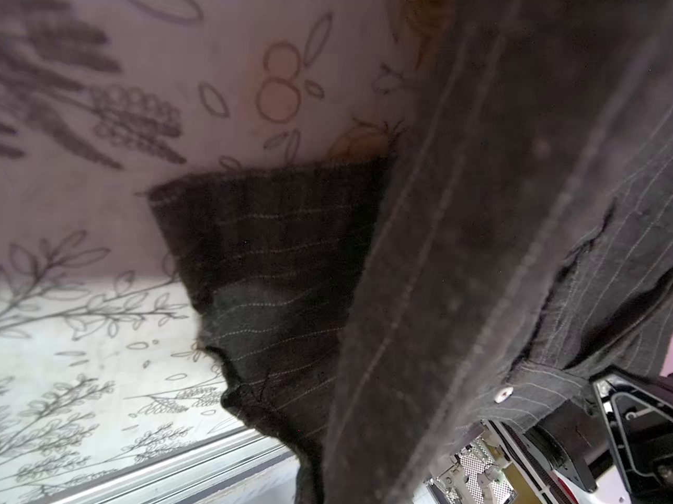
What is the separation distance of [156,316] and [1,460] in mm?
59

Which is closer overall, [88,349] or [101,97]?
[101,97]

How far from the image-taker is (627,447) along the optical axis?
181 mm

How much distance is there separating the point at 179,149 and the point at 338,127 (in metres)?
0.032

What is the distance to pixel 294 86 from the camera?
68 millimetres

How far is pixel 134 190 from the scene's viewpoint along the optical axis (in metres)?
0.066

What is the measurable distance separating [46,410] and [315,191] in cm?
8.6

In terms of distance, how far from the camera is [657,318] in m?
0.151

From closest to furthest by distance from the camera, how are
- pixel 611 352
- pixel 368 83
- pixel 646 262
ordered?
pixel 368 83 → pixel 646 262 → pixel 611 352

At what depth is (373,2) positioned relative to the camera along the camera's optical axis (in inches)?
2.53

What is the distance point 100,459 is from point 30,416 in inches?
1.68

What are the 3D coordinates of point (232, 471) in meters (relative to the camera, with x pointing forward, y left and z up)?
(0.204, 0.061, -0.122)

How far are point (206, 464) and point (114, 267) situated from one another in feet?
0.474

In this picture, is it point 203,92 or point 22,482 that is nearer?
point 203,92

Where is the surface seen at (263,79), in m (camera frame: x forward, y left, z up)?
(0.064, 0.012, 0.028)

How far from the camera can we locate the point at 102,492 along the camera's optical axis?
0.139m

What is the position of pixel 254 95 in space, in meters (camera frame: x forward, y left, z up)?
(0.065, 0.014, 0.025)

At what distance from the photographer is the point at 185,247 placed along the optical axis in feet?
0.257

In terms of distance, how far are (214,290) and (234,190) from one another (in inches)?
1.02

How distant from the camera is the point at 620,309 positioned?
144 millimetres

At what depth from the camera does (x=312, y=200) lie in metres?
0.085

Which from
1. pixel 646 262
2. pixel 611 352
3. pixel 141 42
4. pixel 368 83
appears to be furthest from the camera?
pixel 611 352

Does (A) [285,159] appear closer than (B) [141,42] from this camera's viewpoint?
No
